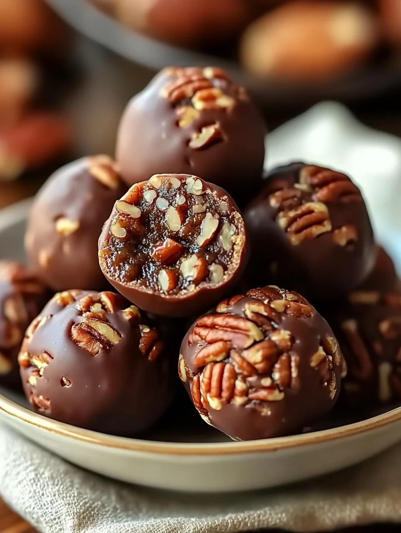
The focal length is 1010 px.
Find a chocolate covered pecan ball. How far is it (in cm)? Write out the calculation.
Position in the image: (261, 364)
Opposite edges: (178, 370), (343, 359)
Apparent span = √((343 − 178)² + (370 − 359)²) = 165 px
Actual span ≈ 3.2 cm
Distance from the camera = focal length × actual span / apparent span = 1010 × 3.2 / 165 = 19.6 cm
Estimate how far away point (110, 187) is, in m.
0.23
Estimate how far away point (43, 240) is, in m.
0.23
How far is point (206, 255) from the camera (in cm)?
20.0
